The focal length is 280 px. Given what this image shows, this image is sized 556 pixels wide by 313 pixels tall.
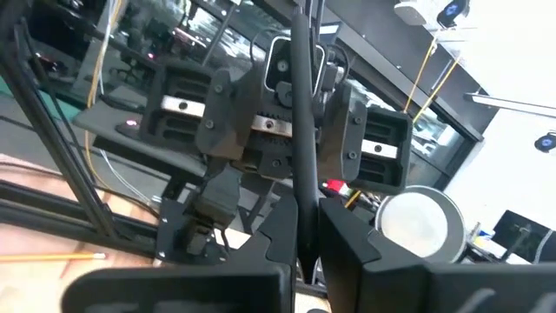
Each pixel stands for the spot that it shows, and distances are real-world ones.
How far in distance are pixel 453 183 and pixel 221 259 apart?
4685mm

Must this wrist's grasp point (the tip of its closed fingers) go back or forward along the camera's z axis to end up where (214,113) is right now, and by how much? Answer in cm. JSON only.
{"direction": "forward", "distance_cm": 7.4}

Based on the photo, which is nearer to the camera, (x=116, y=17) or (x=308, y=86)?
(x=308, y=86)

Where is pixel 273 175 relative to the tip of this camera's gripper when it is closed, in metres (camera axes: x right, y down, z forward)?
(-0.017, -0.007, 0.072)

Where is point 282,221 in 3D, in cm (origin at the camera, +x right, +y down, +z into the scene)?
(0.0, 1.8, 8.1)

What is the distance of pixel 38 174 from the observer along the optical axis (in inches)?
20.25

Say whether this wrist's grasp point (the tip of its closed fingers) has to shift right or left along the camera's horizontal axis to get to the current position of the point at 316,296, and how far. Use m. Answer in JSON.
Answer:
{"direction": "right", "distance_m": 0.068}

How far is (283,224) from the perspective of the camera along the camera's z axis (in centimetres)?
7.9

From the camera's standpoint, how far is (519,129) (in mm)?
3900

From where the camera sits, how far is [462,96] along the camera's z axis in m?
4.047

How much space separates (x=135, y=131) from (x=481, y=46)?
4.116m

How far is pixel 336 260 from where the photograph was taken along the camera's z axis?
0.075m

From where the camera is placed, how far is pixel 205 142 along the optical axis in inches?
7.13

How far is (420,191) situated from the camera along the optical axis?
0.425 m

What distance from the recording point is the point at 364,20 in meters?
3.401

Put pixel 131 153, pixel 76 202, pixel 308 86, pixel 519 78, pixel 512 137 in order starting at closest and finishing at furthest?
pixel 308 86, pixel 76 202, pixel 131 153, pixel 519 78, pixel 512 137

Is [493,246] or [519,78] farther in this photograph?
[519,78]

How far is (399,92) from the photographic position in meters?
3.789

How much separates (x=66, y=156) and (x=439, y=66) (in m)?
4.368

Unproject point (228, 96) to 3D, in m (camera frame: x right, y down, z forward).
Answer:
(-0.036, -0.040, 0.187)

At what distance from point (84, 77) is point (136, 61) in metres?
0.550

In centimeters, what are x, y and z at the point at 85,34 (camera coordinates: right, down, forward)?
(-202.6, -126.2, 285.6)

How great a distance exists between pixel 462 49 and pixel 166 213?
14.103ft

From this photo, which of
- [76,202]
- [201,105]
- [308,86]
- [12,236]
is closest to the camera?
[308,86]

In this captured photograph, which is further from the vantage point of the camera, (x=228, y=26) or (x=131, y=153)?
(x=228, y=26)

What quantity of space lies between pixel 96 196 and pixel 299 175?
17.81 inches

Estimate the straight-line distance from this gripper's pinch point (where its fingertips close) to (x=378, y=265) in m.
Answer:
0.053
